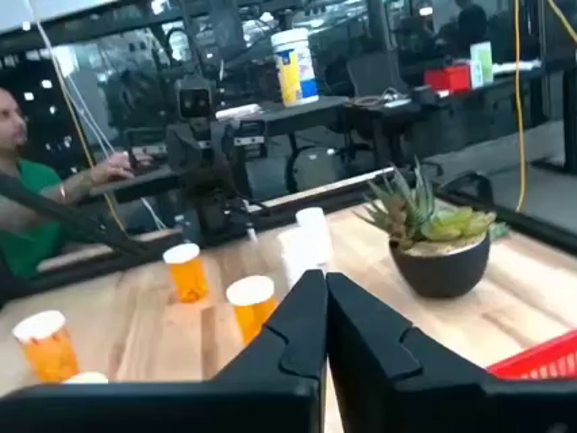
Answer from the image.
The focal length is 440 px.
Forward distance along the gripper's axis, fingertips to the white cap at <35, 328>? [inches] 10.9 in
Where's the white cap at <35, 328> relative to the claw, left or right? left
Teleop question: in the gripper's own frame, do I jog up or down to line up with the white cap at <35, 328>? down
